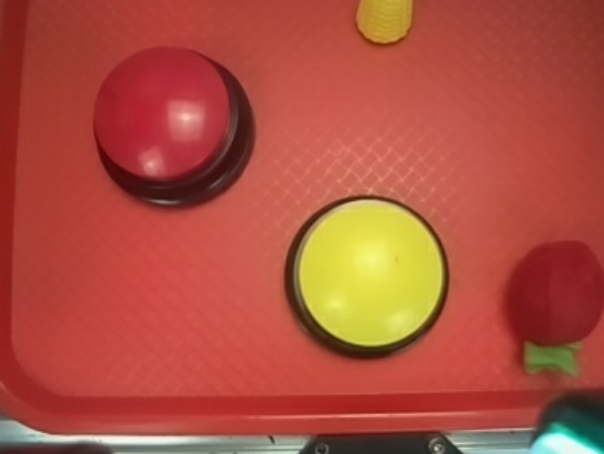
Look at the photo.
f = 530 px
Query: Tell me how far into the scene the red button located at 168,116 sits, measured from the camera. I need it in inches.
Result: 10.6 inches
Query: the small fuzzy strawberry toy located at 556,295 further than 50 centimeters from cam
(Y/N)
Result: N
